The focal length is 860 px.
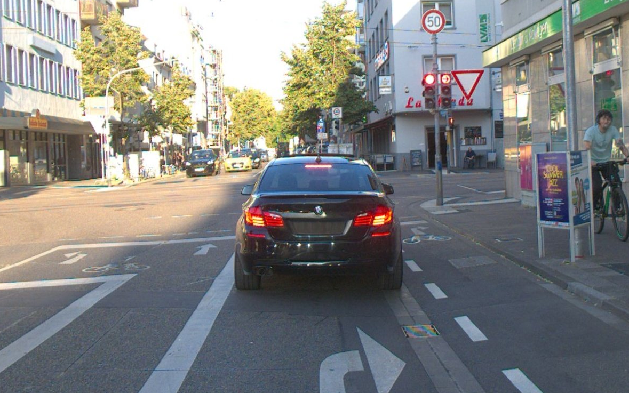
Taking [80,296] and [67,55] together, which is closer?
[80,296]

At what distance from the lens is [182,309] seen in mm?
8680

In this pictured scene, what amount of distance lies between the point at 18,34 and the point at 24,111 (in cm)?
371

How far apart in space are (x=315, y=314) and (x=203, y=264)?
402 centimetres

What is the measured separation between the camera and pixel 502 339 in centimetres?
695

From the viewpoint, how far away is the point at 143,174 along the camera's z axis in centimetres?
5347

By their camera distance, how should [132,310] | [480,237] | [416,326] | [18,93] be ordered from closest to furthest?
[416,326] → [132,310] → [480,237] → [18,93]

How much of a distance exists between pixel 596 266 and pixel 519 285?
1.03 meters

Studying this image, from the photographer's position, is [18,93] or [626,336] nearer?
[626,336]

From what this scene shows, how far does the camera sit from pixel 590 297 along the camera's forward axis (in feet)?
27.0

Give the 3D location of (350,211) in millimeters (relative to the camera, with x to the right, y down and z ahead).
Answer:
(368, 151, 8887)

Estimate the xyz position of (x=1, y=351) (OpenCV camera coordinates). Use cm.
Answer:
(-247, 116, 695)

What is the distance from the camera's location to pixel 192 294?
951 cm

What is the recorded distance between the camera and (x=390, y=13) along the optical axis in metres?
50.9

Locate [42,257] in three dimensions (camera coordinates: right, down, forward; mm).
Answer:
(-4137, 880, 13337)

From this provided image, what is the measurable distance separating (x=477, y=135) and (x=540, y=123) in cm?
3145

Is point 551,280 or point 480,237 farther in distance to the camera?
point 480,237

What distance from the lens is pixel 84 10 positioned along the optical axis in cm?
5649

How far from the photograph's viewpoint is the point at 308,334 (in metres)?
7.46

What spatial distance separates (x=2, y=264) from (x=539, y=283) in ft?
25.4

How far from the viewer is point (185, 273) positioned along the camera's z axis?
442 inches

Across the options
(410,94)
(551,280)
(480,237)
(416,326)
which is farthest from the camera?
(410,94)

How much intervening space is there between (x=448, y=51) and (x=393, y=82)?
143 inches
